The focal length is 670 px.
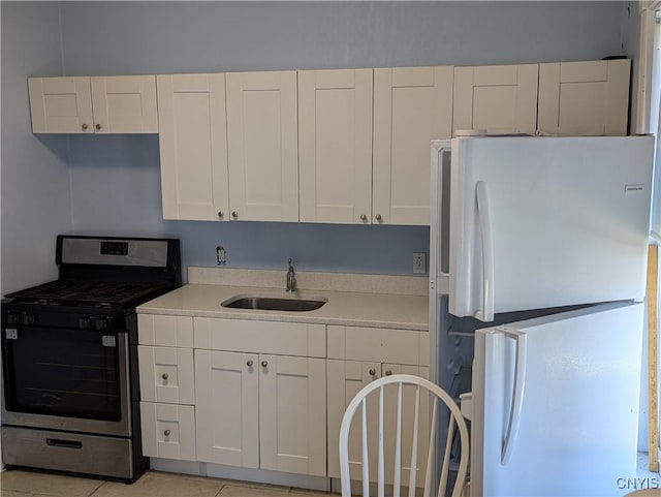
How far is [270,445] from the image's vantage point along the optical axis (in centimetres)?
318

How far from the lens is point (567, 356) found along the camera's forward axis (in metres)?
1.96

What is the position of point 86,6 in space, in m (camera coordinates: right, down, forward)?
(-1.34, -1.33, 3.69)

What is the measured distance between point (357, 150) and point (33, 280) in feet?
6.23

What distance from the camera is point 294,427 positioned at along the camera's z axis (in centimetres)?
314

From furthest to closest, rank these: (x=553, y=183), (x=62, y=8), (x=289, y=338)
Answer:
(x=62, y=8) > (x=289, y=338) > (x=553, y=183)

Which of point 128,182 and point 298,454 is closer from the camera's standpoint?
point 298,454

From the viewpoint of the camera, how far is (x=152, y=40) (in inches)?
143

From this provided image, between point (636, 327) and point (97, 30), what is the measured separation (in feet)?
10.2

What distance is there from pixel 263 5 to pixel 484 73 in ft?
4.08

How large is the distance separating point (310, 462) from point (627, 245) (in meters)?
1.77

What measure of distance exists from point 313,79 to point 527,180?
148cm

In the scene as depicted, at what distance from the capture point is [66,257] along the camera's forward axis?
3.78 meters

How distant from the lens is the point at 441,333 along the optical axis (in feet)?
8.38

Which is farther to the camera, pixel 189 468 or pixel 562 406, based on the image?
pixel 189 468

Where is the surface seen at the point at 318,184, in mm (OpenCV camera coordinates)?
(-57, -306, 3211)

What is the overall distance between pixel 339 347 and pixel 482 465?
1.24 meters

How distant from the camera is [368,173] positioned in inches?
124

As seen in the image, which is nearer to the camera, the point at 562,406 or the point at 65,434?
the point at 562,406

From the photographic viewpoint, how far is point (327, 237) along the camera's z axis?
3.57m

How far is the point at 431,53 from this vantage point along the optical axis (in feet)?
10.8

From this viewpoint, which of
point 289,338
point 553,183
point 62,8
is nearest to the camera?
point 553,183

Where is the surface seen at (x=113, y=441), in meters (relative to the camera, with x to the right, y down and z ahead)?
(-1.06, 0.94, 3.26)
